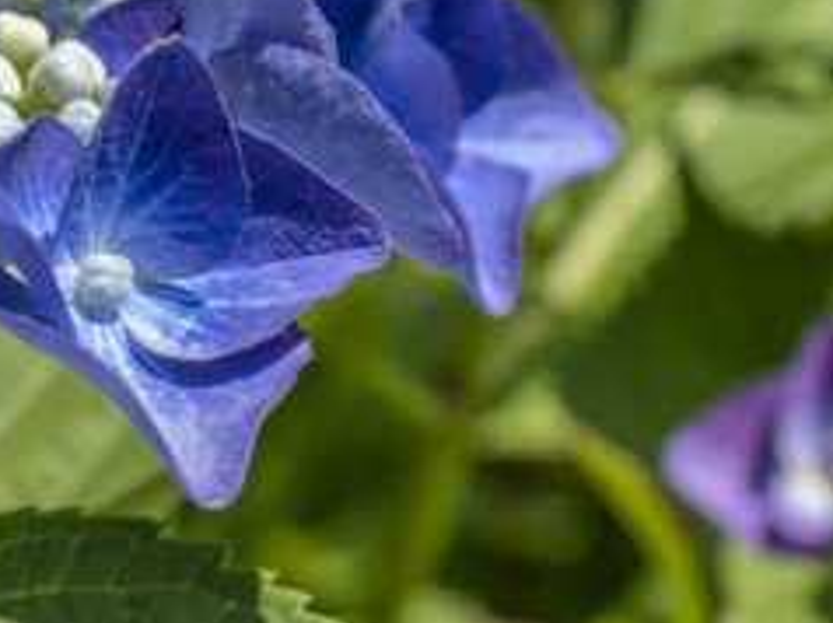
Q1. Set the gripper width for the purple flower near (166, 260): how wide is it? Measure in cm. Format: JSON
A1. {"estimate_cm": 3.3}

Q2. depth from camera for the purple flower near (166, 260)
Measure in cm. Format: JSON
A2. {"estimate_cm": 32.9}

